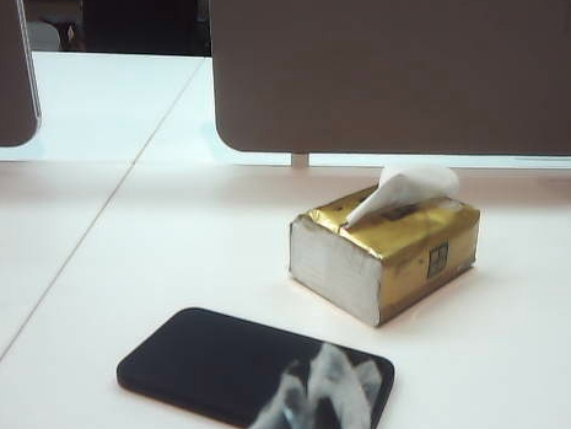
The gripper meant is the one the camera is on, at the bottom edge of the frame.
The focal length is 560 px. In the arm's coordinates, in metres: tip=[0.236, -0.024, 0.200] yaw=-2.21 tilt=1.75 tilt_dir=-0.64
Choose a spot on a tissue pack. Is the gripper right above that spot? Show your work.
Tissue pack: pixel (373, 267)
Where the gripper would land: below the image
Error right in the image: about 0.020 m
Error up in the image: about 0.279 m
Image right, in the arm's axes = (cos(yaw), sin(yaw)) = (cos(-2.21), sin(-2.21)) = (-0.597, -0.803)
Image up, in the arm's axes = (-sin(yaw), cos(yaw)) = (0.803, -0.597)
Move = error right * image right + error up * image up = 0.020 * (-0.597, -0.803) + 0.279 * (0.803, -0.597) = (0.212, -0.183) m
Goal = tip + move = (0.236, -0.024) + (0.212, -0.183) = (0.448, -0.207) m
Length of the move = sqrt(0.212^2 + (-0.183)^2) = 0.280 m
Lined up (within 0.02 m)? 0.280 >= 0.02, so no
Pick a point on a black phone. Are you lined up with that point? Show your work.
Black phone: pixel (216, 365)
Where the gripper would land: below the image
Error right in the image: about -0.078 m
Error up in the image: about 0.220 m
Image right, in the arm's axes = (cos(yaw), sin(yaw)) = (cos(-2.21), sin(-2.21)) = (-0.597, -0.803)
Image up, in the arm's axes = (-sin(yaw), cos(yaw)) = (0.803, -0.597)
Move = error right * image right + error up * image up = -0.078 * (-0.597, -0.803) + 0.220 * (0.803, -0.597) = (0.223, -0.069) m
Goal = tip + move = (0.236, -0.024) + (0.223, -0.069) = (0.459, -0.093) m
Length of the move = sqrt(0.223^2 + (-0.069)^2) = 0.233 m
Lined up (within 0.02 m)? 0.233 >= 0.02, so no
